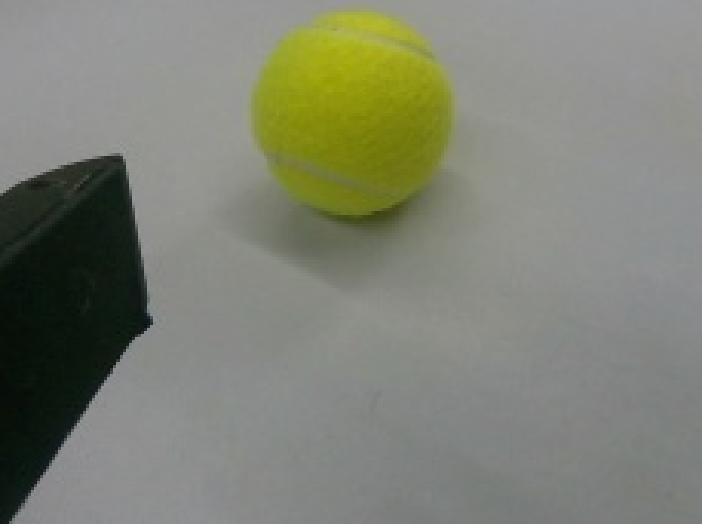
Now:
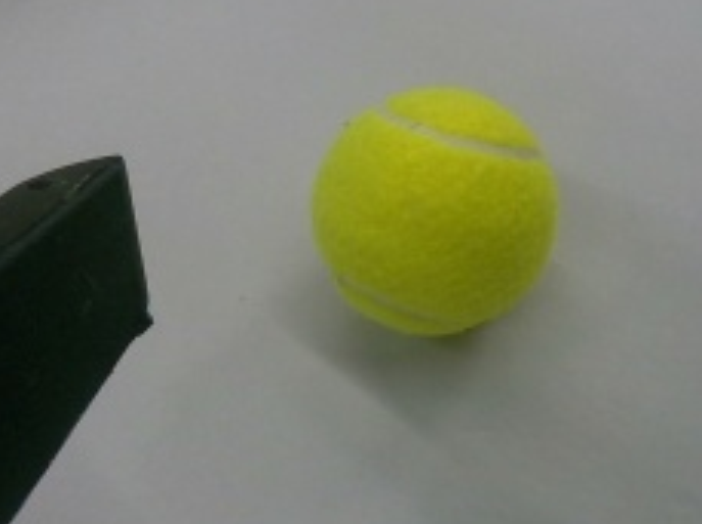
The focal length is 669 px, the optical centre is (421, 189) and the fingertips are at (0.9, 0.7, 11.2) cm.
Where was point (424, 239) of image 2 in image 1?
[345, 106]
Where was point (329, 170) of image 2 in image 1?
[266, 70]
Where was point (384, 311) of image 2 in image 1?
[314, 182]
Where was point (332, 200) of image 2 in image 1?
[269, 90]
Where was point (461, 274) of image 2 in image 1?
[376, 136]
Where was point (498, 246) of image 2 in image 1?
[404, 115]
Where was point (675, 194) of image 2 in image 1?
[556, 122]
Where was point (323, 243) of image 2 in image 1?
[261, 130]
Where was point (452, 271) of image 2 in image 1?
[368, 133]
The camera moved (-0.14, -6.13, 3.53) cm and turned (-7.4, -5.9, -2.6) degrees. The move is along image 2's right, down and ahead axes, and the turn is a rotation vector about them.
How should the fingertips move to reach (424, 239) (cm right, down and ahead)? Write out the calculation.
Match in image 1: (345, 106)
Lens distortion: small
With the camera's turn undone = (345, 106) rotated by (7.4, 5.9, 2.6) degrees = (419, 15)
Shift in y = 15 − 239 = -224 px
Pixels from centre = 15 − 189 = -174 px
Depth = (focal length × move down − pixels from centre × move ahead) ÷ shift = (669 × (-6.13) − (-174) × 3.53) ÷ (-224) = (-4100.97 − (-614.22)) ÷ (-224) = -3486.75 ÷ (-224) = 15.6 cm
Right of the camera = (x − centre x) × depth ÷ focal length = (424 − 421) × 15.6 ÷ 669 = 0.1 cm
Down from the camera = (y − centre y) × depth ÷ focal length = (239 − 189) × 15.6 ÷ 669 = 1.2 cm
Offset = (right, down, depth) − fingertips = (0.1, 1.2, 15.6) − (0.9, 0.7, 11.2) = (-0.8, 0.5, 4.4) cm
Is that point where the fingertips would close? no
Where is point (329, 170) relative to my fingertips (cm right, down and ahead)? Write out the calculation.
Match in image 1: (266, 70)
Lens distortion: small
With the camera's turn undone = (266, 70) rotated by (7.4, 5.9, 2.6) degrees = (341, -24)
Shift in y = -24 − 170 = -194 px
Pixels from centre = -24 − 189 = -213 px
Depth = (focal length × move down − pixels from centre × move ahead) ÷ shift = (669 × (-6.13) − (-213) × 3.53) ÷ (-194) = (-4100.97 − (-751.89)) ÷ (-194) = -3349.08 ÷ (-194) = 17.3 cm
Right of the camera = (x − centre x) × depth ÷ focal length = (329 − 421) × 17.3 ÷ 669 = -2.4 cm
Down from the camera = (y − centre y) × depth ÷ focal length = (170 − 189) × 17.3 ÷ 669 = -0.5 cm
Offset = (right, down, depth) − fingertips = (-2.4, -0.5, 17.3) − (0.9, 0.7, 11.2) = (-3.3, -1.2, 6.1) cm
Is that point where the fingertips would close? no
